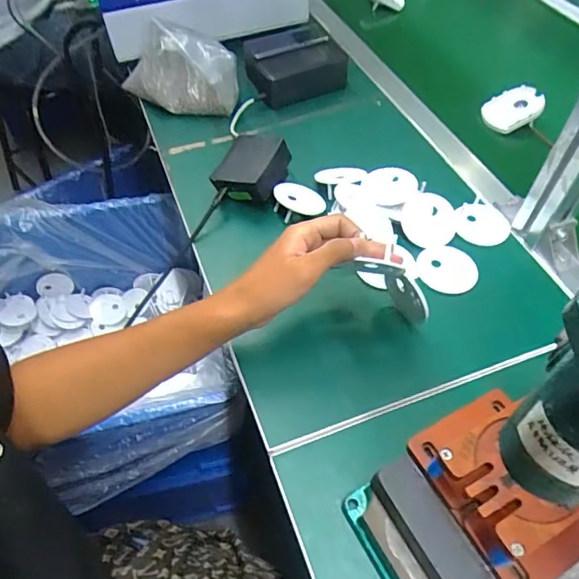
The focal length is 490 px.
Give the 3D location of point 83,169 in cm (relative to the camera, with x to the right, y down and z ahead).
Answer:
(-48.1, -27.9, 114.0)

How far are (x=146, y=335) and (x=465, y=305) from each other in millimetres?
314

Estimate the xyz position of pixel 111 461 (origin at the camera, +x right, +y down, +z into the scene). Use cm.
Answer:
(-22.5, 21.8, 61.3)

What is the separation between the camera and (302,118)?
0.655 m

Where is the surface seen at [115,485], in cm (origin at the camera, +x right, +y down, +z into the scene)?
(-22.7, 25.5, 62.8)

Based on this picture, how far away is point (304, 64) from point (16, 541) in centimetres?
60.0

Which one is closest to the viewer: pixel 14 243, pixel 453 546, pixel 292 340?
pixel 453 546

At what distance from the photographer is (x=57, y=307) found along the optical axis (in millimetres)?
891

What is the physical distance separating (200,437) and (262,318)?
0.303 m

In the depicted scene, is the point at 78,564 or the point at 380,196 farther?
the point at 380,196

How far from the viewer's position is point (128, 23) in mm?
685

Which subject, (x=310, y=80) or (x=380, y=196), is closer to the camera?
(x=380, y=196)

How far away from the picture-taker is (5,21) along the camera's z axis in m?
0.926

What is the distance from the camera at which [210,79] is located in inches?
23.98

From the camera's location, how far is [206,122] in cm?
65.9

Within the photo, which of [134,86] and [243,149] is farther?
[134,86]

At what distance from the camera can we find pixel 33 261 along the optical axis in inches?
31.47

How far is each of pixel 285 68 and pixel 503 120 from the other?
30.0 cm

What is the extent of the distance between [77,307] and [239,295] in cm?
61.6

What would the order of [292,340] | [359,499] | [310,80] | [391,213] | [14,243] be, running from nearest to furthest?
[359,499]
[292,340]
[391,213]
[310,80]
[14,243]

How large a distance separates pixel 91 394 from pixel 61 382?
0.027 meters

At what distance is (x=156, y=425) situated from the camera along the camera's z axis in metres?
0.606

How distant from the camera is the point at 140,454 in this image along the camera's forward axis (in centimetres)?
62.5
